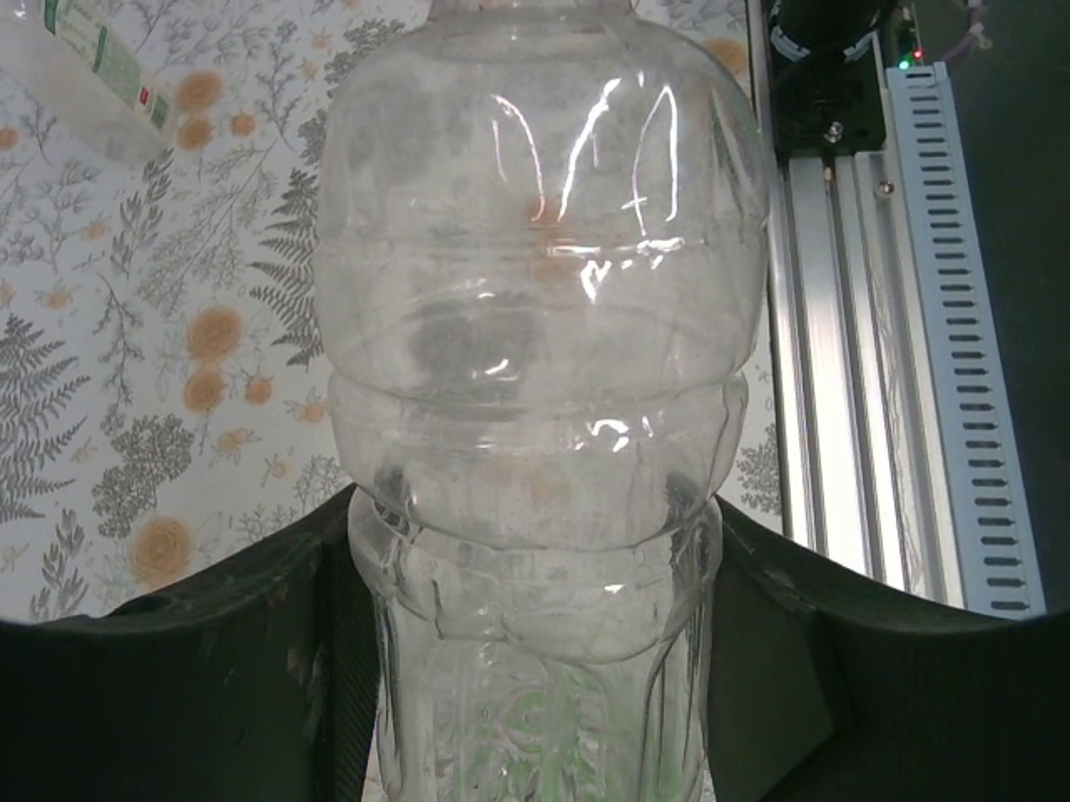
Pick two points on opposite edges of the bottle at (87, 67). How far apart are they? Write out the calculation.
Actual size ≈ 7.0 cm
Opposite edges: (50, 110), (116, 35)
Apparent size = sqrt((116 - 50)^2 + (110 - 35)^2) = 100 px
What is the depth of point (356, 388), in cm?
8.2
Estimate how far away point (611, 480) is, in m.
0.08
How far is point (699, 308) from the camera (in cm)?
7.9
